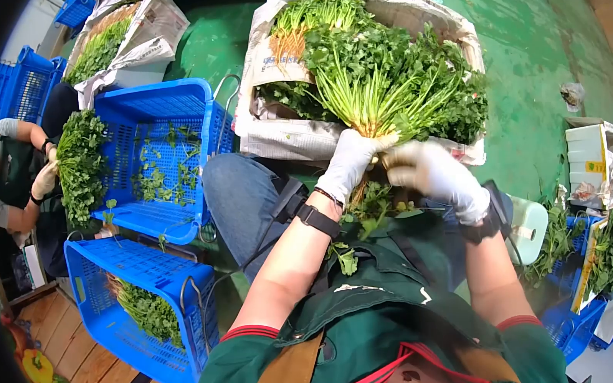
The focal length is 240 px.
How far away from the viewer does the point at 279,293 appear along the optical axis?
28.2 cm

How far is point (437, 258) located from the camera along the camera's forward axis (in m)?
0.41

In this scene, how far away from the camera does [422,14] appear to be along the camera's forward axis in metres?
0.46

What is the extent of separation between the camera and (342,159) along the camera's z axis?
1.117 ft

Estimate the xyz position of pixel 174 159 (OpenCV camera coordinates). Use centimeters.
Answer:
(-53.4, -12.6, 83.9)

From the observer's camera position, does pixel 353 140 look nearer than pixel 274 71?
Yes

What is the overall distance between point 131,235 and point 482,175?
1501 millimetres

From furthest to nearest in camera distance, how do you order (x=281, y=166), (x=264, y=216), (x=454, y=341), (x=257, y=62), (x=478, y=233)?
(x=281, y=166), (x=257, y=62), (x=264, y=216), (x=478, y=233), (x=454, y=341)

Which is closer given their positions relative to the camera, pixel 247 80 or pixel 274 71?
pixel 274 71

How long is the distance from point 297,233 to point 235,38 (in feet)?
2.92

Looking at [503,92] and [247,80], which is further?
[503,92]

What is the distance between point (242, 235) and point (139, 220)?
1.713ft

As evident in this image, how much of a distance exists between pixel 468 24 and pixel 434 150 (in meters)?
0.53

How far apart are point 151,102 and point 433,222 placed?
0.97 metres

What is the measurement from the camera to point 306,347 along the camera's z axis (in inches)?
6.55

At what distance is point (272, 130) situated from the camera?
488 mm

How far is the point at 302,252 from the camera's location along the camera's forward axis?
31.4 cm

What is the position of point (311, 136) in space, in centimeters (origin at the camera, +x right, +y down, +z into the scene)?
(1.0, -11.2, 47.7)

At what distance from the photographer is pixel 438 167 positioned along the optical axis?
251 mm

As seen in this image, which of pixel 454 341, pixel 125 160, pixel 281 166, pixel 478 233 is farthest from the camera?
pixel 125 160

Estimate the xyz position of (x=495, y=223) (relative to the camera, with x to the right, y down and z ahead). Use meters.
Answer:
(0.245, 0.043, 0.235)

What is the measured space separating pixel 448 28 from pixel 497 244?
1.987ft

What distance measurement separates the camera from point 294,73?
417 mm
